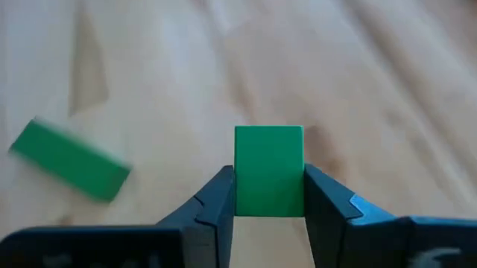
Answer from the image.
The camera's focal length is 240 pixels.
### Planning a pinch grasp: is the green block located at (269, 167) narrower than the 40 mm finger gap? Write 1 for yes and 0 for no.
1

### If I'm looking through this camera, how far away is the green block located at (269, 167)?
About 3.9 in

